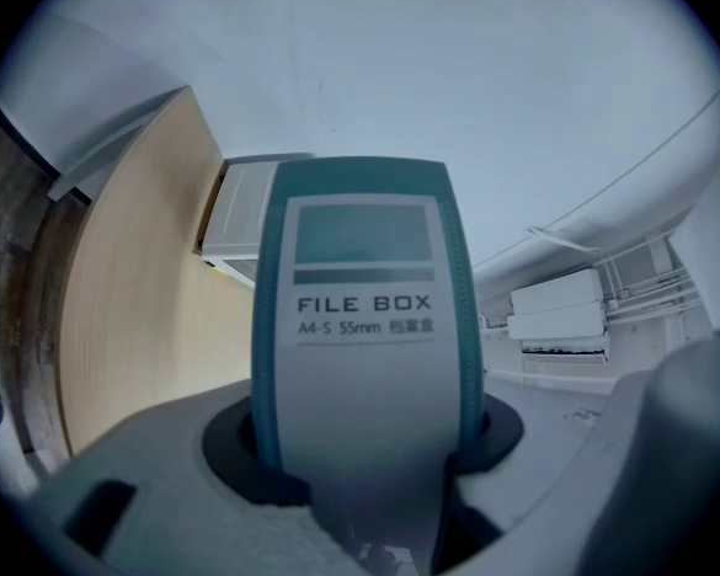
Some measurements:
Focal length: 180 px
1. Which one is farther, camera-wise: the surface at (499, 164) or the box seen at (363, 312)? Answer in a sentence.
The farther one is the surface at (499, 164).
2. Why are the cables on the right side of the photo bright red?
The cables on the right are not red; they are white.
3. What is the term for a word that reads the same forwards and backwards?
A palindrome
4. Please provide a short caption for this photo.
A teal and pale grey file box stands before a gripper in a room with pale walls.
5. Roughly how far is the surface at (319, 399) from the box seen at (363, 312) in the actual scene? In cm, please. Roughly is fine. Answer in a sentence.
I get 3 cm.
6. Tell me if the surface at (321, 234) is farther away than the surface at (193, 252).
No.
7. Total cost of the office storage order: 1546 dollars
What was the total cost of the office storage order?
1546 dollars
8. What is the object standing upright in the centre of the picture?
A file box
